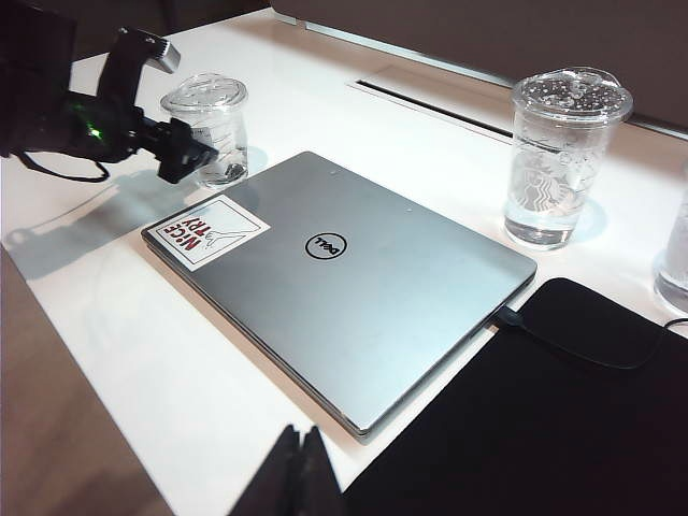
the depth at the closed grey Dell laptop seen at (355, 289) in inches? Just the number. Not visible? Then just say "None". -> 16.8
